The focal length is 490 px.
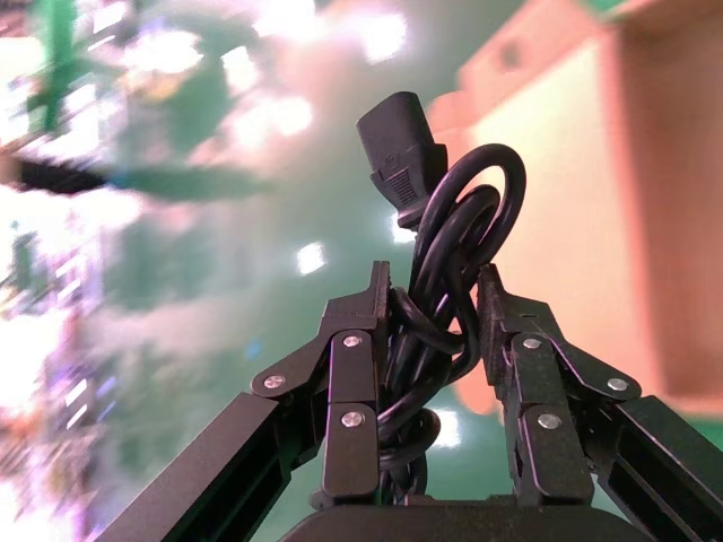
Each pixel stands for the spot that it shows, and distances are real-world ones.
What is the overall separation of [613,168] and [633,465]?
0.289m

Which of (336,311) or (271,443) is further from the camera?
(336,311)

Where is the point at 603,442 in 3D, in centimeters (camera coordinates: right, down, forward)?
(5.4, 3.8, 10.5)

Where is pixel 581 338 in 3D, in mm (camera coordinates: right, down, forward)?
(164, 50, 352)

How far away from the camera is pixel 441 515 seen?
6.9 cm

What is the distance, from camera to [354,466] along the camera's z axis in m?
0.084

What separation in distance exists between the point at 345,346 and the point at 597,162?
0.300m

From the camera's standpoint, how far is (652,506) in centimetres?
9.1

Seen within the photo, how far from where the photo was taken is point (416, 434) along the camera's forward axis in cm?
16.3

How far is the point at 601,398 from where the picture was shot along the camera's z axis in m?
0.103

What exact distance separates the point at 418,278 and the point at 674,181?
9.58 inches

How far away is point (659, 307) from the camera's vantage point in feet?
1.013

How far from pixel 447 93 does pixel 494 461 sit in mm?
350

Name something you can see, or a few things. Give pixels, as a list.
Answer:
- coiled power cord [450, 242]

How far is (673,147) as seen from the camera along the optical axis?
302mm

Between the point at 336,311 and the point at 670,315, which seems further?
the point at 670,315

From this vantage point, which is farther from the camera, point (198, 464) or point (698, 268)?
point (698, 268)

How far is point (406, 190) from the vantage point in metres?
0.172
